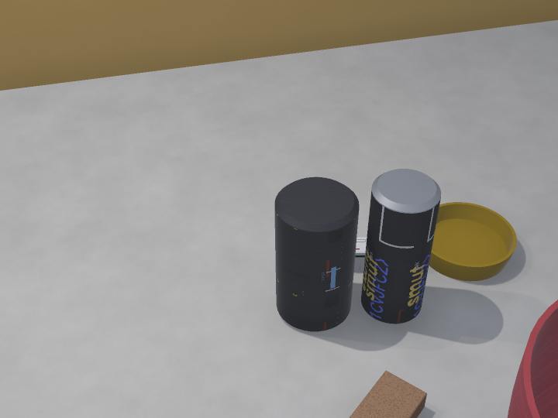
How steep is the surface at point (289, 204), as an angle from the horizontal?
0 degrees.
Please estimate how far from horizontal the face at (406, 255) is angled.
90 degrees.
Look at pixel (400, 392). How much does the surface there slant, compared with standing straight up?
90 degrees.
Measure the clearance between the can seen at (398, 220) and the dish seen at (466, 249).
3.2 centimetres.
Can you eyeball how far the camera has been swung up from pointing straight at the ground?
50 degrees.
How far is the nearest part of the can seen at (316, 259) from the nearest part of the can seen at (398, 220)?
0.9 centimetres.
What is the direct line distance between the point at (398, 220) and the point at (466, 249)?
17.1 centimetres.
